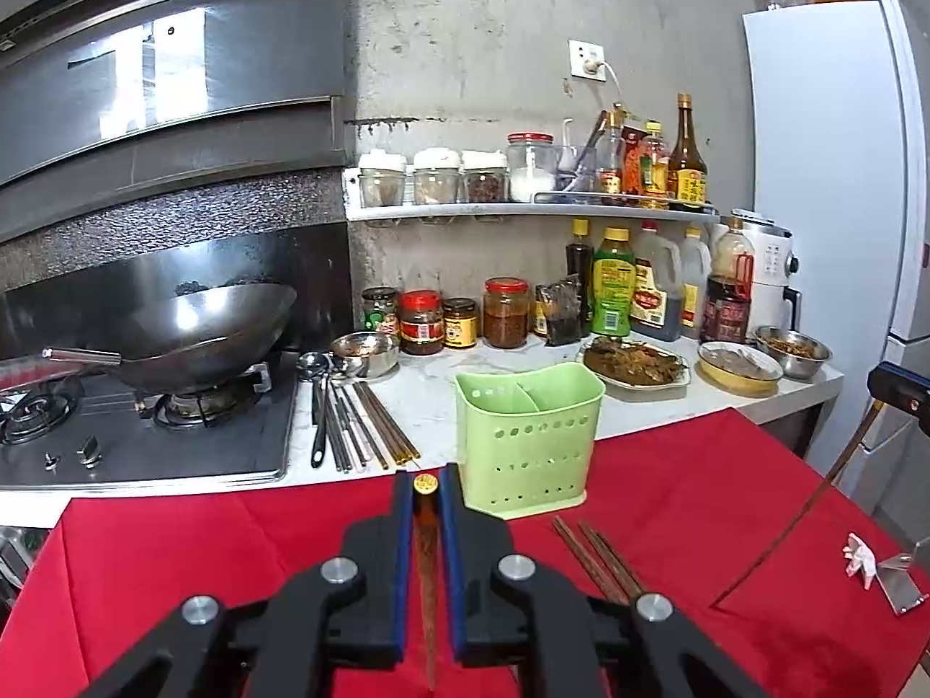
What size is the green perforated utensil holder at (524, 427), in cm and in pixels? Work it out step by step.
Real size ≈ 15.1 cm
Edge pixels: (525, 373), (540, 512)
Apparent size = √((540 − 525)² + (512 − 373)²) = 140 px
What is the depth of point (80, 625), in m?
0.28
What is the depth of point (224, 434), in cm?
59.8
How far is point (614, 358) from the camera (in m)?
0.73
